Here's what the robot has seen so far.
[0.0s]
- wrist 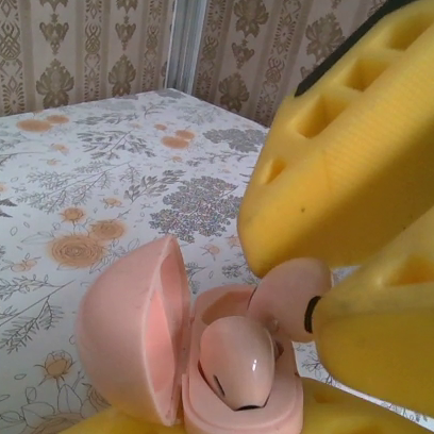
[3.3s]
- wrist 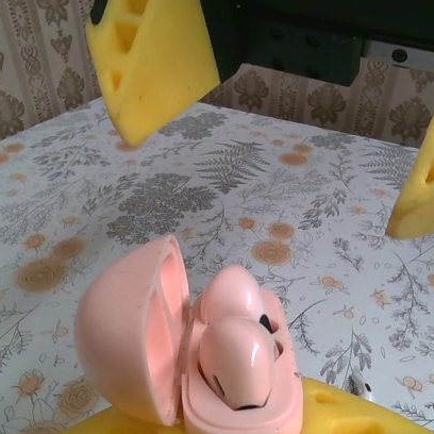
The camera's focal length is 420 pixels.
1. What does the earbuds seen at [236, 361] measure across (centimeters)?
1.3 cm.
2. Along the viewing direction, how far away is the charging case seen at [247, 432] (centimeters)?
6.1 cm.
